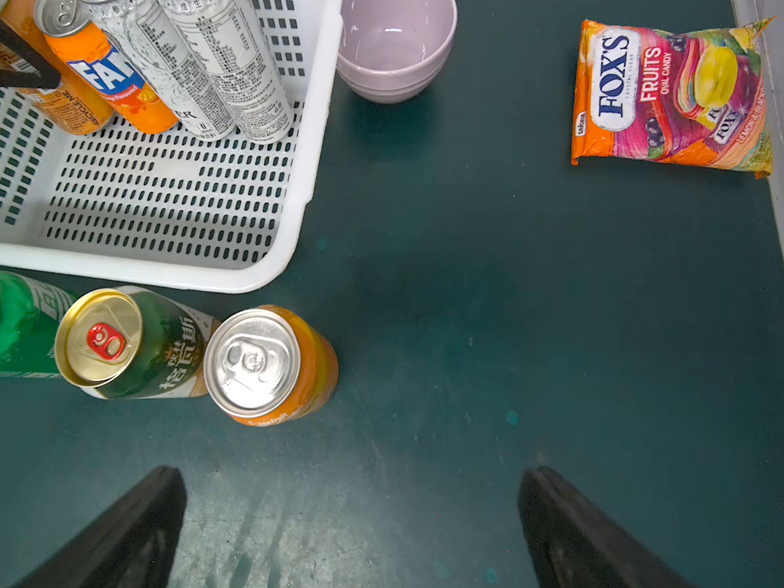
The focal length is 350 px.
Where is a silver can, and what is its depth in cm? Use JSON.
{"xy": [210, 11], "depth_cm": 23.3}
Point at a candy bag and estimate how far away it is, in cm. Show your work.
Position in the image: (670, 98)
Endpoints: (672, 34), (672, 162)
Span in pixels = 162 - 34 = 128 px
True span ≈ 10.9 cm
Depth = focal length · true span / span in pixels = 350 · 10.9 / 128 = 29.8 cm
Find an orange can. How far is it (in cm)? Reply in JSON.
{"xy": [269, 364], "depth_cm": 19.4}
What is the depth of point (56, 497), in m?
0.30
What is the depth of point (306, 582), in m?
0.27
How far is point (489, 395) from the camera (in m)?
0.29
